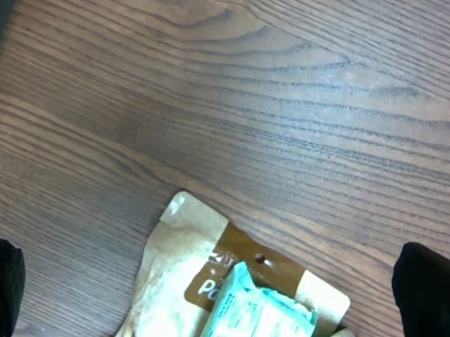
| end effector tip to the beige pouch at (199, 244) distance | 17.9 cm. |
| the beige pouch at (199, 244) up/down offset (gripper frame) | Down 11.9 cm. |
